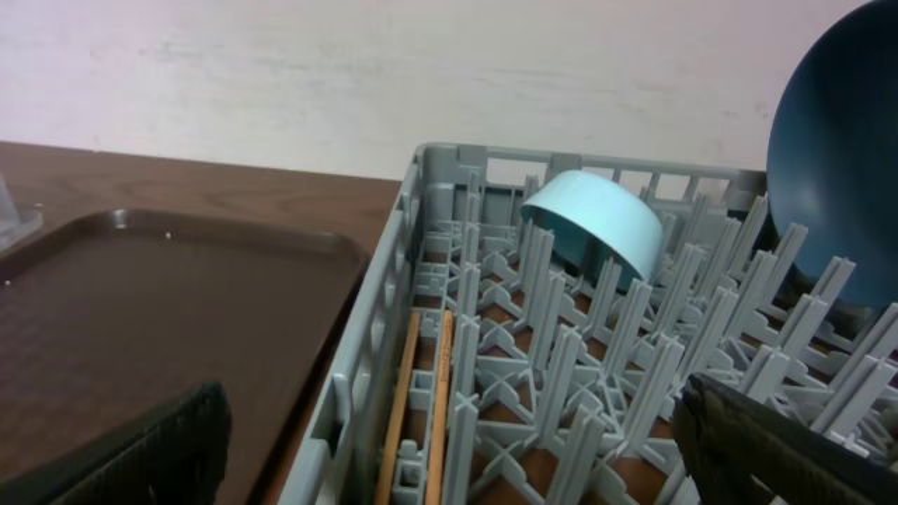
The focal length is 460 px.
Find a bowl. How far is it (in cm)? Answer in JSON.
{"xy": [597, 223], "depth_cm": 32.6}
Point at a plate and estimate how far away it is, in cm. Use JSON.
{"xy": [842, 155], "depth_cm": 38.5}
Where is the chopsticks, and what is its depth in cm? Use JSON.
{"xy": [441, 394], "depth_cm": 28.6}
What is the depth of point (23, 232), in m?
0.440
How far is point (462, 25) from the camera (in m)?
0.513
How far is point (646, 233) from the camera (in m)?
0.337
